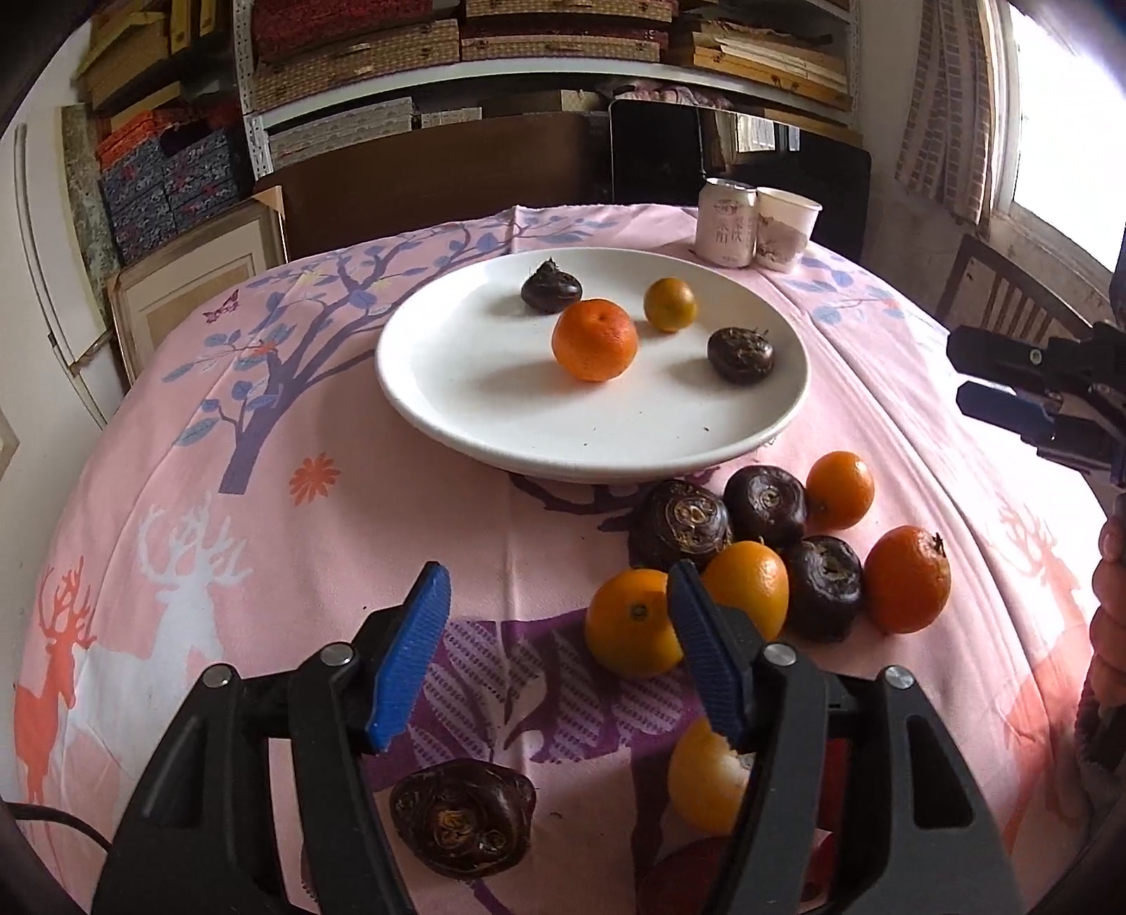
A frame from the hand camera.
Would a gripper entering from the right border of the photo reach the cloth seen at (255, 500) sooner than one entering from the left border?
No.
Hooking the cloth seen at (255, 500) and towing it rightward across the picture would take it which way, away from the centre or toward the centre?
Toward the centre.
